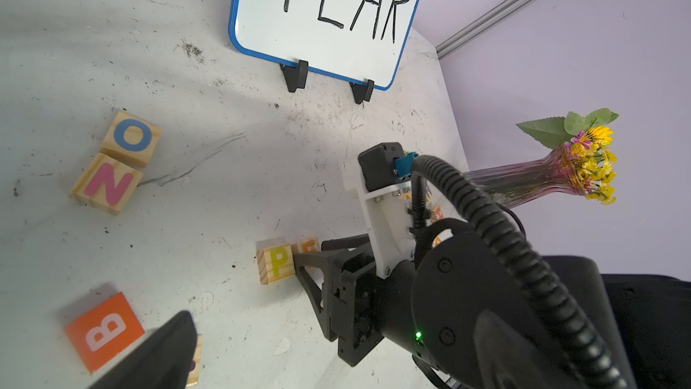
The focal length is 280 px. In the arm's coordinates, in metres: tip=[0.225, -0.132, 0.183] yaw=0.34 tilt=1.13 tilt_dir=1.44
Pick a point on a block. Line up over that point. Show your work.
Block: at (109, 180)
Going straight down, the gripper lands at: (180, 324)
Offset right in the picture: about -0.069 m
Offset up in the picture: about 0.083 m
Picture right, in the arm's axes = (cos(yaw), sin(yaw)) = (cos(0.34), sin(0.34)) = (0.943, 0.333)
Picture up, in the arm's axes = (-sin(yaw), cos(yaw)) = (-0.333, 0.943)
Move = offset right * picture right + offset up * picture up = -0.069 * (0.943, 0.333) + 0.083 * (-0.333, 0.943) = (-0.093, 0.055) m
Goal = tip + move = (0.225, -0.132) + (-0.093, 0.055) = (0.132, -0.077) m
Length of the move = sqrt((-0.093)^2 + 0.055^2) = 0.108 m
Lined up before moving (within 0.02 m)? 0.108 >= 0.02, so no
